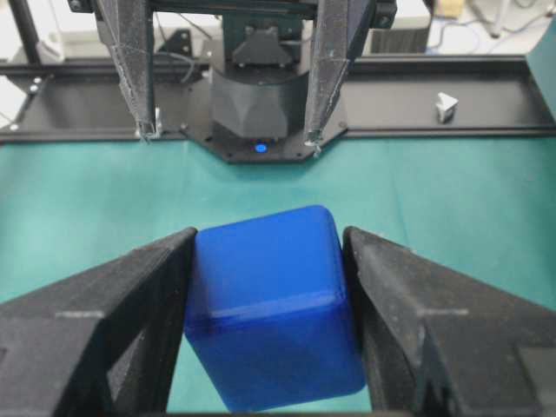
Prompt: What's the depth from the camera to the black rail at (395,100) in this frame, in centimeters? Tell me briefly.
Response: The black rail at (395,100) sits 66.8 cm from the camera.

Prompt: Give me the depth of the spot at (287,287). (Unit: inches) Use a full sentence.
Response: The camera sees the spot at (287,287) at a depth of 4.9 in.

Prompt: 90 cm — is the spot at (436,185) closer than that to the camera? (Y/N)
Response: Y

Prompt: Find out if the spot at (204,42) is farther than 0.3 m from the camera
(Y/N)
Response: Y

